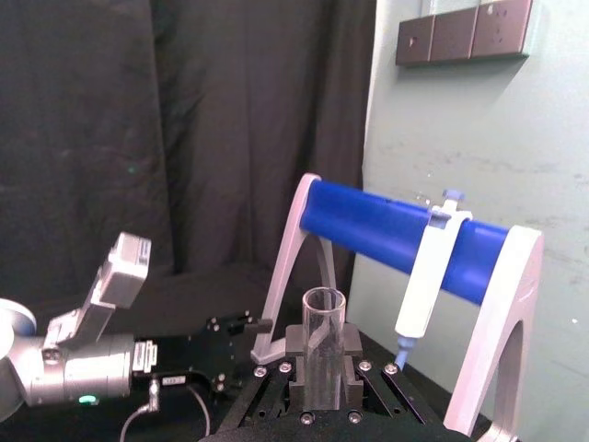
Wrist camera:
(1) From the camera, how far is the tube at pixel (322, 336)?
Options: 8 cm | 14 cm
Solution: 14 cm
(2) From the camera, how far is point (176, 261)?
Options: 20 cm | 164 cm | 82 cm | 41 cm
Solution: 82 cm
(3) From the camera, how far is point (456, 207)?
Options: 106 cm | 58 cm | 32 cm
Solution: 32 cm
(4) From the camera, how far is point (548, 407)?
Options: 71 cm | 39 cm
Solution: 71 cm
(5) From the camera, how far is point (109, 64)?
Options: 62 cm | 28 cm
Solution: 62 cm
(6) From the camera, how far is point (503, 128)?
Options: 31 cm | 68 cm | 46 cm | 100 cm
Solution: 68 cm
